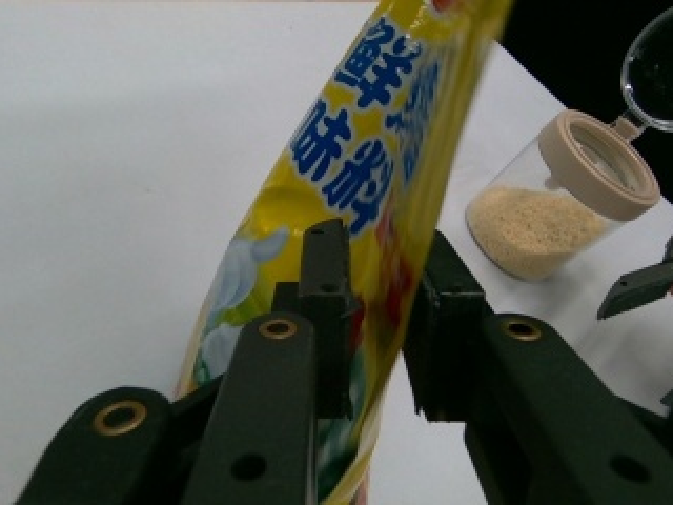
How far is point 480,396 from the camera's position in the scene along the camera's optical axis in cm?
7.7

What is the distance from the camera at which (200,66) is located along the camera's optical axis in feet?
1.026

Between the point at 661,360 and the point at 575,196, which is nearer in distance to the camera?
the point at 575,196

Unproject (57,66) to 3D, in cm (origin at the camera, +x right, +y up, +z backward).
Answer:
(-16.1, 10.8, -25.8)

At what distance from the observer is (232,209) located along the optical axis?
0.255m

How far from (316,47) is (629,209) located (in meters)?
0.271

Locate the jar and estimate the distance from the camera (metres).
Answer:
(549, 207), 0.286 metres

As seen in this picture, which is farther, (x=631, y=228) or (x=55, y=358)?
(x=631, y=228)

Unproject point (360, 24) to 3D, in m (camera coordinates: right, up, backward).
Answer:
(0.024, 0.225, -0.449)

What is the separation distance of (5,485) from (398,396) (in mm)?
166

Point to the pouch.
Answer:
(373, 179)

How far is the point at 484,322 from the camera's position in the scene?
0.254 ft

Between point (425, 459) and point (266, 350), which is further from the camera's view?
point (425, 459)

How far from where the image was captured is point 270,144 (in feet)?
0.977

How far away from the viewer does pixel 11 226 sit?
0.195m

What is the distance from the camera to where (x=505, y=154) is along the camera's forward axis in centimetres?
42.7

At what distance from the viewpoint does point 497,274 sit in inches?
12.76

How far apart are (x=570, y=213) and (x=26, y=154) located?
30.2 cm

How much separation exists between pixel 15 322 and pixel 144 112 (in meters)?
0.144
